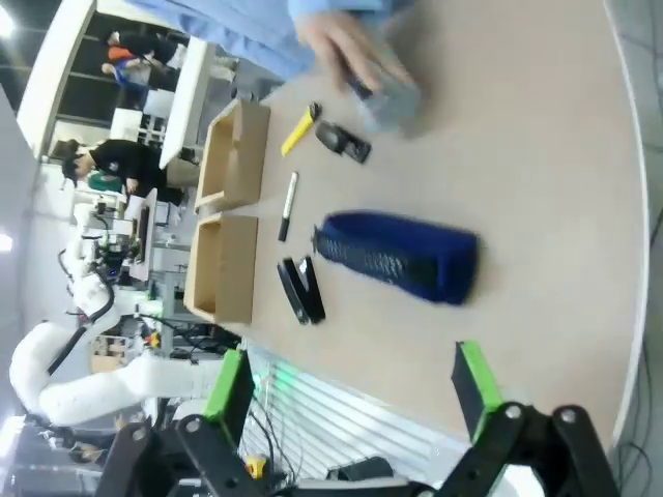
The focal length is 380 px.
the navy pouch at (399, 258) or point (96, 393) nearer to camera
Return JSON.
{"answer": "navy pouch at (399, 258)"}
point (484, 427) or point (81, 389) nearer to camera
Return JSON.
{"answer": "point (484, 427)"}
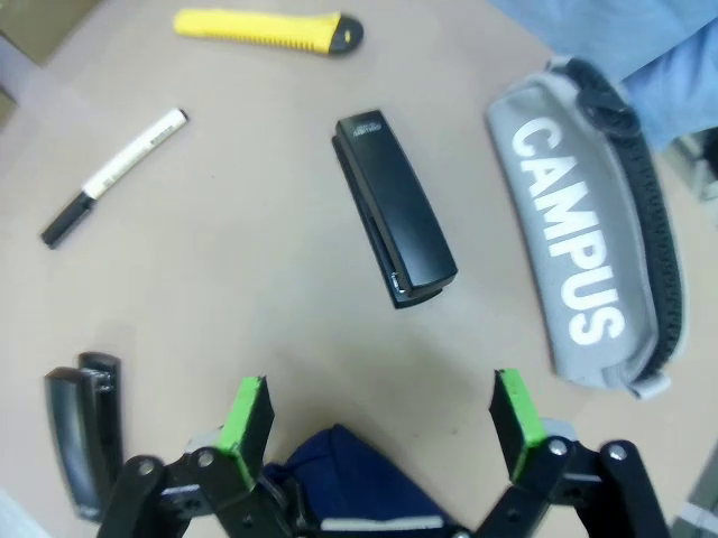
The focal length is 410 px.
the yellow utility knife at (270, 27) or the black stapler at (82, 438) nearer to camera
Return JSON.
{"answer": "black stapler"}
